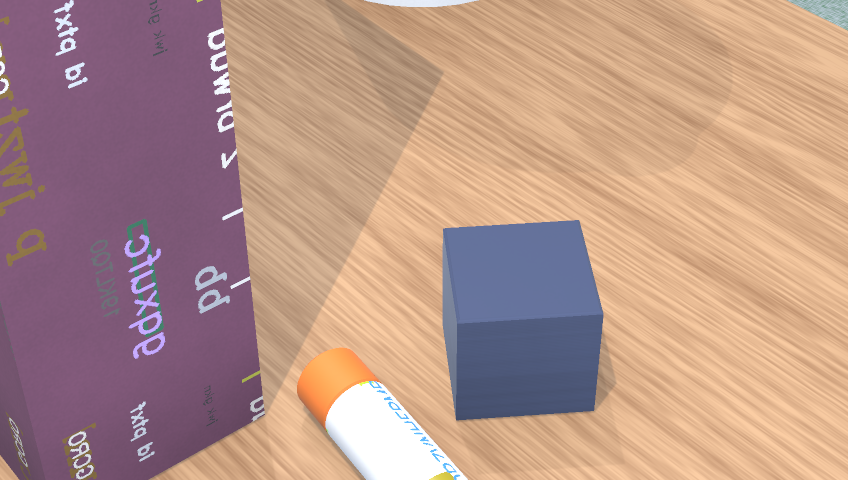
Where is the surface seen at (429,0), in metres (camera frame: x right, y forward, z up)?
(0.002, 0.505, 0.079)

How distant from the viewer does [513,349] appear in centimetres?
35.1

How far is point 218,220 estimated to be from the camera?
322 mm

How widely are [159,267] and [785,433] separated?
0.502ft

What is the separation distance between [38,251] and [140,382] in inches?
1.94

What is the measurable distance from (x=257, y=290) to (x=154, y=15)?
131 mm

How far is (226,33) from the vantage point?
49.5 cm

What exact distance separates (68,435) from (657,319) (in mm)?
153

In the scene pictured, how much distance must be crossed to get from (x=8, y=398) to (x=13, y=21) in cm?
9.6

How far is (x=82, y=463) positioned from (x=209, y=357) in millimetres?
36

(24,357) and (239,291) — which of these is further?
(239,291)

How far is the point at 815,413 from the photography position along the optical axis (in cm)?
36.7

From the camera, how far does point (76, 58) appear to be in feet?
0.908

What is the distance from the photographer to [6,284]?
0.294 meters

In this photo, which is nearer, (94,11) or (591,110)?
(94,11)

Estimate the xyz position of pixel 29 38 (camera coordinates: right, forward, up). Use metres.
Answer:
(-0.069, 0.268, 0.035)

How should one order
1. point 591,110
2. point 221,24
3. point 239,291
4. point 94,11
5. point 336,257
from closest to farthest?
point 94,11 → point 221,24 → point 239,291 → point 336,257 → point 591,110

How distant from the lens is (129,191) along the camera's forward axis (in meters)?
0.302

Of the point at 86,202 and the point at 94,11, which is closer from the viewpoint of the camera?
the point at 94,11

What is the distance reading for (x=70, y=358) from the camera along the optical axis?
0.315 meters

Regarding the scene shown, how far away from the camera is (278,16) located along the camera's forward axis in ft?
1.650

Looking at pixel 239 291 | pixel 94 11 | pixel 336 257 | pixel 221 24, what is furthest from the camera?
pixel 336 257

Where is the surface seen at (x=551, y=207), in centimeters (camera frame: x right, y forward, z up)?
(3.6, 42.7, 0.9)
